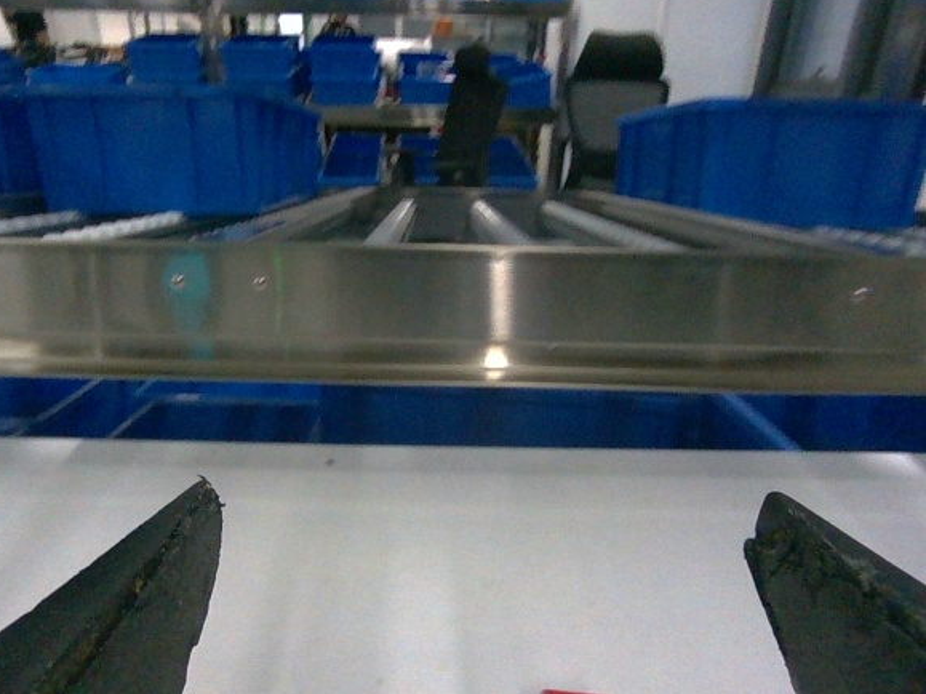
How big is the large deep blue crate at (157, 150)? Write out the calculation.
Physical span ≈ 48.8 cm
Endpoints: (39, 150), (320, 150)
Span in the image = 320 − 39 = 281 px
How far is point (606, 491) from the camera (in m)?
0.495
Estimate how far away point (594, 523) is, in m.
0.460
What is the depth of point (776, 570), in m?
0.094
